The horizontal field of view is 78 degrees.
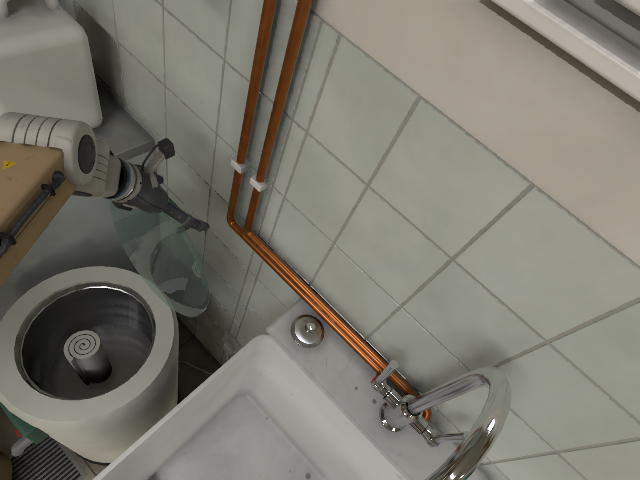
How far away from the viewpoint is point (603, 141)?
0.34 metres

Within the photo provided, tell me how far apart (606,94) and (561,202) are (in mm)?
107

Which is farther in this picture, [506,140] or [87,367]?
[87,367]

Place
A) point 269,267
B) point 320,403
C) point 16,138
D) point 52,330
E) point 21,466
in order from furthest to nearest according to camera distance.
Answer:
point 21,466 → point 52,330 → point 269,267 → point 320,403 → point 16,138

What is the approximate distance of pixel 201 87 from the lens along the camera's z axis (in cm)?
68.5

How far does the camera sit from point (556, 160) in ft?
1.24

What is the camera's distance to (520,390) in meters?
0.56

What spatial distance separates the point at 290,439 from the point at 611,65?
0.93 meters

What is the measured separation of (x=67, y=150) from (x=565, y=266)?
52.6 cm

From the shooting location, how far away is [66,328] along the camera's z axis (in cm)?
97.0

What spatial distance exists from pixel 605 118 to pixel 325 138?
32.4 centimetres

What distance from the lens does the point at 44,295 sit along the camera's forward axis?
0.84 meters

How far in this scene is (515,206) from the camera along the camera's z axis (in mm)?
425

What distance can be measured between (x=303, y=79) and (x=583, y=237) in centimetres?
37.9

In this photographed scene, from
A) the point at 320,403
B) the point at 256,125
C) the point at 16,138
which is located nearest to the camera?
the point at 16,138

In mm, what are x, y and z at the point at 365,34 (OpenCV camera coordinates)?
(50, -227, 438)

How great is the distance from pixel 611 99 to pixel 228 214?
2.138 feet

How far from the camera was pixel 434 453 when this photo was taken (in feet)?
2.34

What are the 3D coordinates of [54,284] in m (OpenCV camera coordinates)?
(-0.575, 0.096, 0.857)

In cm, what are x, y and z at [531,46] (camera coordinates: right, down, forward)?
(18.3, -16.8, 34.3)

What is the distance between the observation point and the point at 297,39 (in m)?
0.48

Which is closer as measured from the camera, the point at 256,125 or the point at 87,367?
the point at 256,125

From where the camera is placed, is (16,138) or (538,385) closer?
(16,138)
